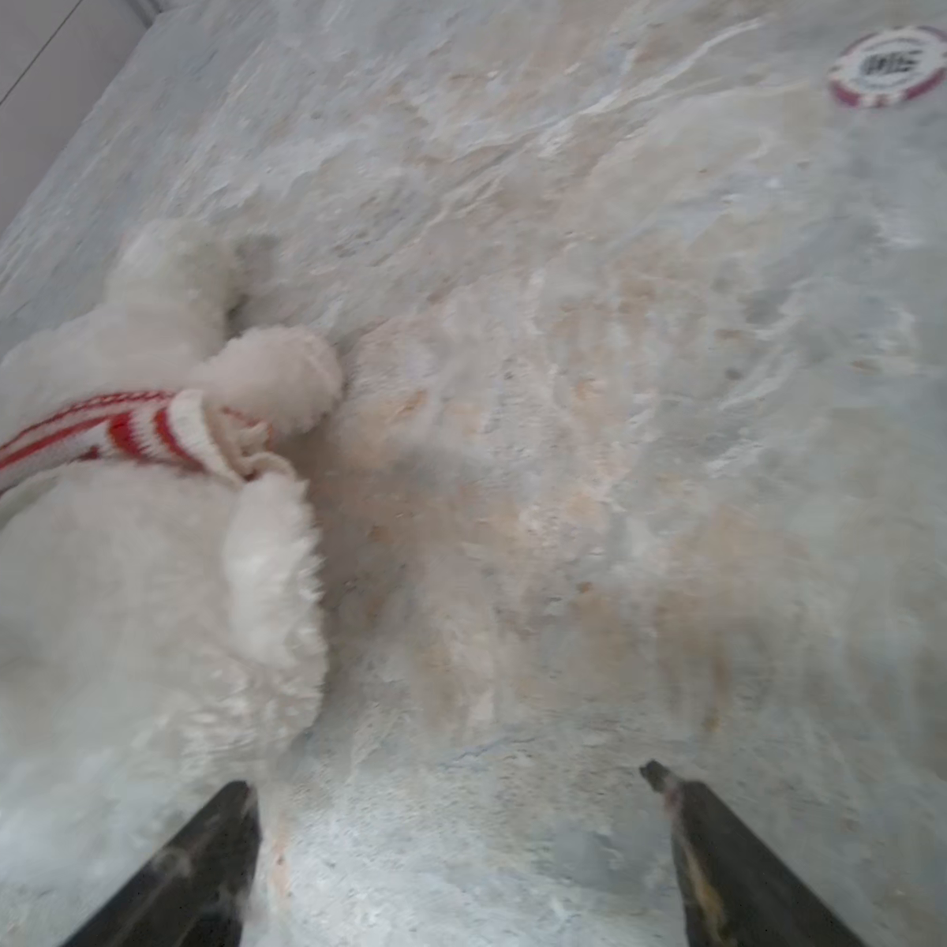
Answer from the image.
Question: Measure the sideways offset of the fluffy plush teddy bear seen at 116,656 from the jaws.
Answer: For the fluffy plush teddy bear seen at 116,656: 8.6 cm left.

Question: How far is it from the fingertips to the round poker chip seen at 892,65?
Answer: 31.1 cm away.

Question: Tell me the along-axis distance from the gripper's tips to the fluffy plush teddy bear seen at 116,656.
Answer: Looks like 4.7 cm.

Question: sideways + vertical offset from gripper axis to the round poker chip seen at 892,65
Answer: The alignment correction needed for the round poker chip seen at 892,65 in the gripper frame is 18.3 cm right and 14.1 cm up.

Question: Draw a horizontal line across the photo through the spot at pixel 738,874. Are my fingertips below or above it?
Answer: In the photo, the fingertips are above the spot at pixel 738,874.

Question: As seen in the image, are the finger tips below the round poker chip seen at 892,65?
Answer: Yes.

